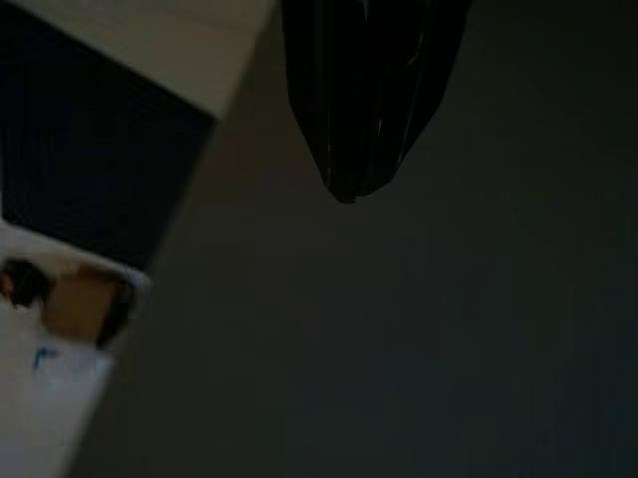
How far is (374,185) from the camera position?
94 mm

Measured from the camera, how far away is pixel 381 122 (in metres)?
0.08

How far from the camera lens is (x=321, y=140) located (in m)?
0.08

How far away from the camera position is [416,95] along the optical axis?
0.07 m

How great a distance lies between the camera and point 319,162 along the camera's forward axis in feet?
0.29

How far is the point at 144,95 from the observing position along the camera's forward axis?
861 millimetres

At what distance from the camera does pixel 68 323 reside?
84.8 centimetres

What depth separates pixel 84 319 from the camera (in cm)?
85.1

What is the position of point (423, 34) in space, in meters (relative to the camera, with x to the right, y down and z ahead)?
(0.016, -0.034, 0.065)

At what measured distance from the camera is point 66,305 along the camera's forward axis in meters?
0.85
